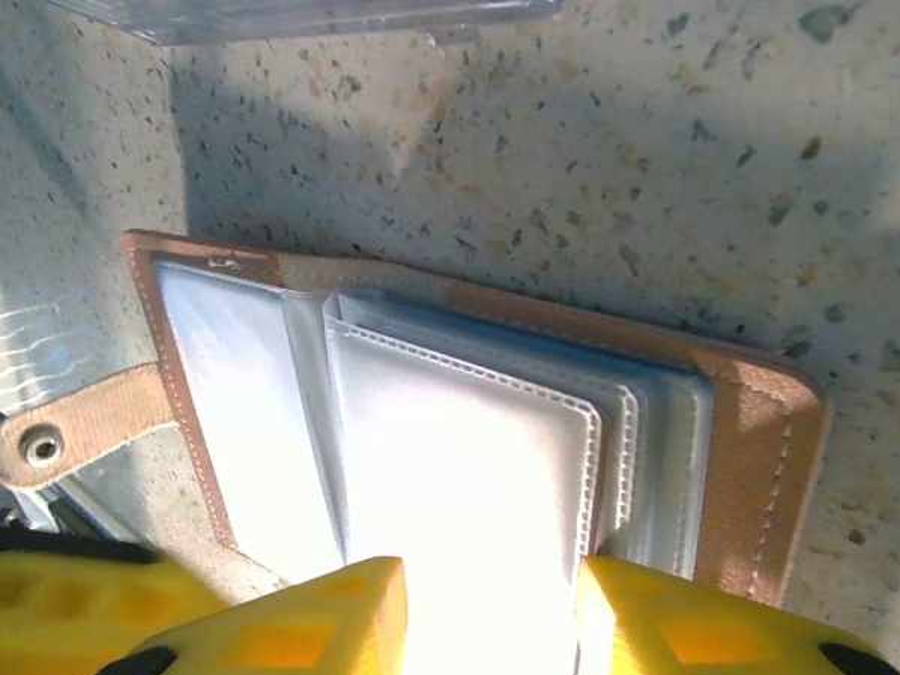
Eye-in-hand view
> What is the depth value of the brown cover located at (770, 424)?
7.3 centimetres.
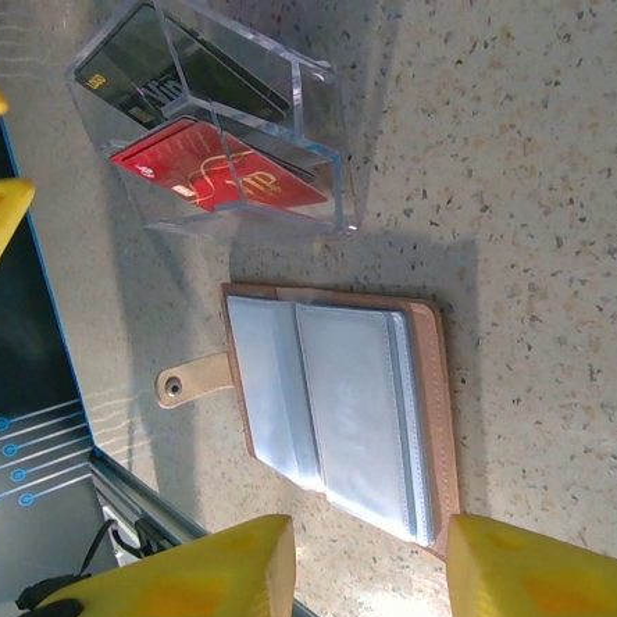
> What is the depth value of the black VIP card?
19.9 centimetres.
